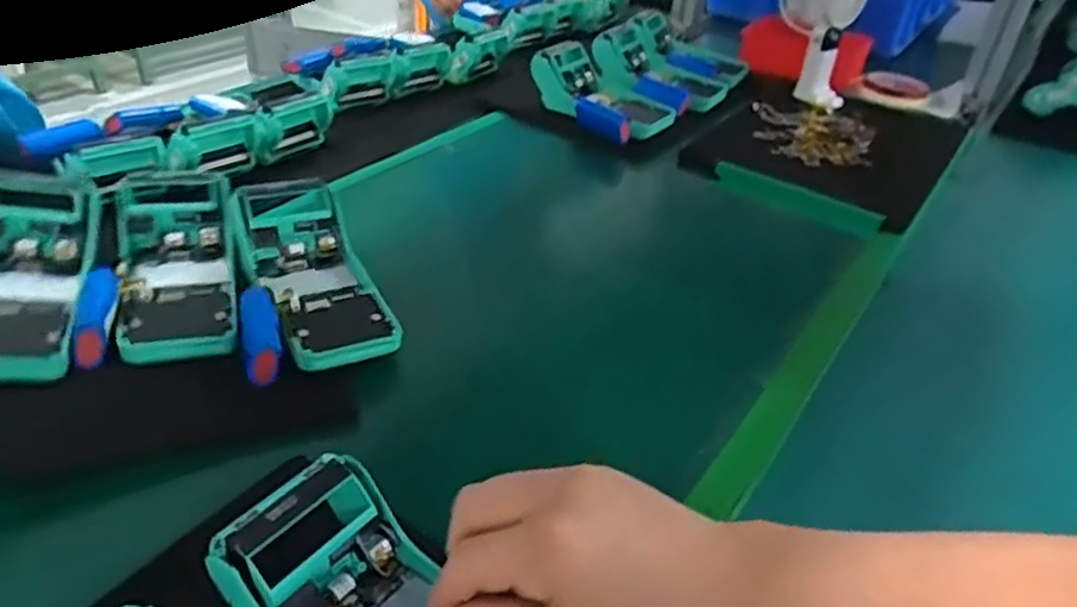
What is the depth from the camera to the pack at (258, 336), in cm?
51.4
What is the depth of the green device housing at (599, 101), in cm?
90.1
